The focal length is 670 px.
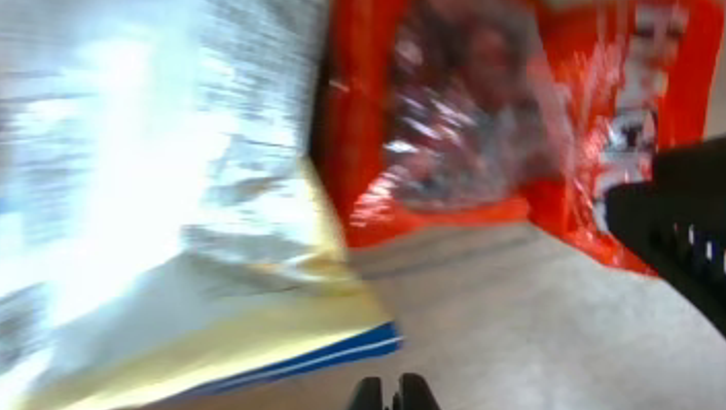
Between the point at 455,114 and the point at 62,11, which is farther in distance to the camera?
the point at 455,114

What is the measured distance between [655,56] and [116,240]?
17.9 cm

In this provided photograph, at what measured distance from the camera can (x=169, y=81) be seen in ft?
0.574

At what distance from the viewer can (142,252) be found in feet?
0.646

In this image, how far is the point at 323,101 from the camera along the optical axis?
0.216 m

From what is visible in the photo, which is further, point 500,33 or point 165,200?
point 500,33

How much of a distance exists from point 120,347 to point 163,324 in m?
0.013

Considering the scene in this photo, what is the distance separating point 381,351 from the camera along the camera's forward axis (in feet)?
0.707

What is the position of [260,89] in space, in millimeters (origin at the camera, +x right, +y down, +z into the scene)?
(-29, -33, 189)

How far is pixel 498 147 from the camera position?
0.716 ft

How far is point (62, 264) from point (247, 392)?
9.7cm

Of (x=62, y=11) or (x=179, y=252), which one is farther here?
(x=179, y=252)

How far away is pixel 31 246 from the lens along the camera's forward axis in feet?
0.595

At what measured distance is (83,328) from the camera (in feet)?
0.643

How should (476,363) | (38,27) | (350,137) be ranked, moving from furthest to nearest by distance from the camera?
(476,363), (350,137), (38,27)

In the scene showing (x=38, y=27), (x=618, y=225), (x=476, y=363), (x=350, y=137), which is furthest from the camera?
(x=476, y=363)

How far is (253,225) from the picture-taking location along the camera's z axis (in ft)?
0.664

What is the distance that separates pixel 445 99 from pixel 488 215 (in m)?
0.048

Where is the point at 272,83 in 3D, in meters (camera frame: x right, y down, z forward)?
(-0.026, -0.035, 0.190)

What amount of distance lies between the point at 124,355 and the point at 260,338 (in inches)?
1.51

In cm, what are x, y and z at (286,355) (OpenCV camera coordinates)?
(-2.2, 4.4, 20.1)

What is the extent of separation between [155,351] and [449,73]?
12.2 cm

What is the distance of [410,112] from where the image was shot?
20.9 cm
